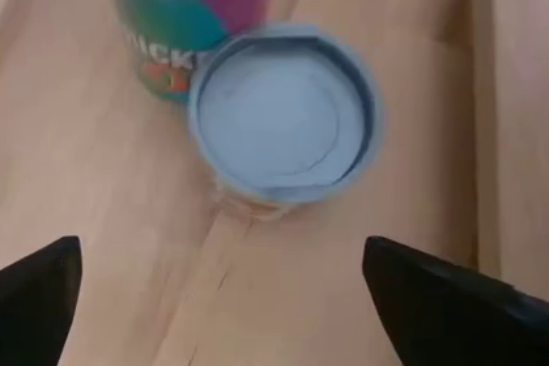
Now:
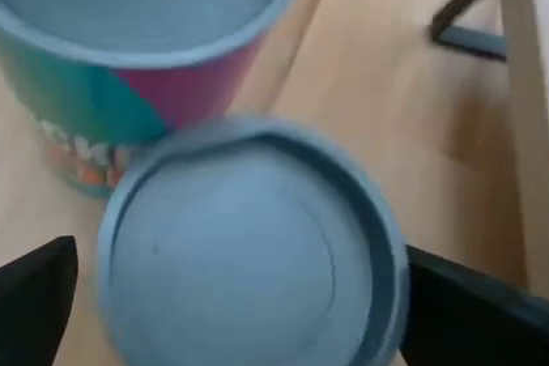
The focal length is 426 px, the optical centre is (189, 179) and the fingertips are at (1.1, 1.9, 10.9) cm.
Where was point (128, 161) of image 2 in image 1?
[201, 63]
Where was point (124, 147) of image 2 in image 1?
[201, 53]
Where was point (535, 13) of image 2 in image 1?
out of view
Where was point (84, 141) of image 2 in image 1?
[177, 53]
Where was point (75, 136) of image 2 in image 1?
[171, 50]
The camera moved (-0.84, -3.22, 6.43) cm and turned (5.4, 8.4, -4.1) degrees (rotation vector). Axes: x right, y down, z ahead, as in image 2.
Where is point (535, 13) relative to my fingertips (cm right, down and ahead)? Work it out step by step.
Match in image 1: out of view, so can't triangulate
Depth ≈ 13.4 cm
Right of the camera ≈ 11.1 cm
Down from the camera ≈ -5.3 cm
From the fingertips = (right, down, depth) - fingertips = (11.1, -5.3, 13.4) - (1.1, 1.9, 10.9) = (10.0, -7.2, 2.5) cm
Between the fingers? no
